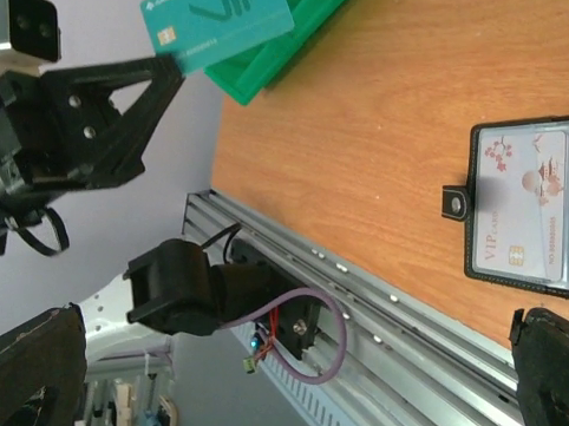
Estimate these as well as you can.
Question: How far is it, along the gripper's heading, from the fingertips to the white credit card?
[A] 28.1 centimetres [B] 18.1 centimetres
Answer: [B]

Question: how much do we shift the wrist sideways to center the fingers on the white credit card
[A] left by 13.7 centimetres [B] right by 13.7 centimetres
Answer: [B]

